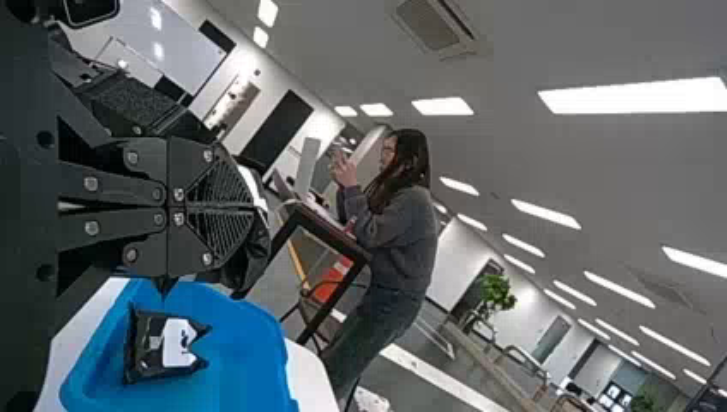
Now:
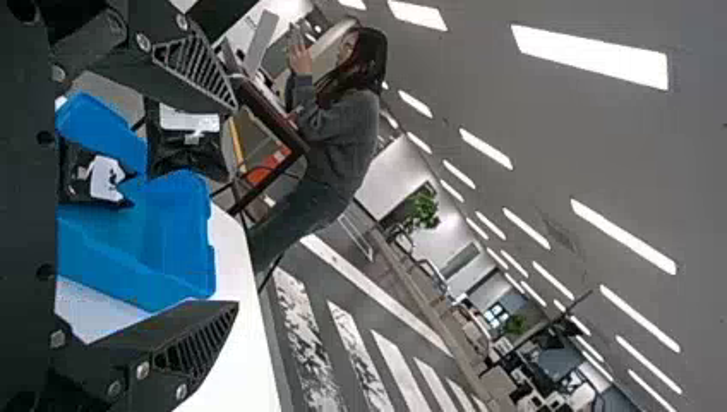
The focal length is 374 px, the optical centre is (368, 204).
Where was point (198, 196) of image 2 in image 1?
[273, 341]
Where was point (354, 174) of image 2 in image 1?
[421, 272]
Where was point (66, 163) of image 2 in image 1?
[137, 337]
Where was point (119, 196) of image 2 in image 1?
[192, 358]
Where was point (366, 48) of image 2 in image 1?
[405, 148]
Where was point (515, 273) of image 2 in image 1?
[621, 343]
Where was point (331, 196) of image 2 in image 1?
[403, 300]
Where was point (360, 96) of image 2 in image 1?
[411, 194]
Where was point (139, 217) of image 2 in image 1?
[213, 376]
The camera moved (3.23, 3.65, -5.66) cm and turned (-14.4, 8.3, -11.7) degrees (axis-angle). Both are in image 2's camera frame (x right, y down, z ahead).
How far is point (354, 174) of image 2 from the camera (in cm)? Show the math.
Same point in image 1: (421, 272)
Lens distortion: small
Corrected for the turn = (421, 272) rotated by (14.4, -8.3, 11.7) degrees = (361, 181)
Disparity in x = 361 - 354 = 7 px, too small to triangulate
Depth ~ 161.2 cm
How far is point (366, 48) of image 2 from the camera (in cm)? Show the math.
Same point in image 1: (405, 148)
Lens distortion: small
Corrected for the turn = (405, 148) rotated by (14.4, -8.3, 11.7) degrees = (373, 51)
Disparity in x = 373 - 366 = 7 px, too small to triangulate
Depth ~ 155.7 cm
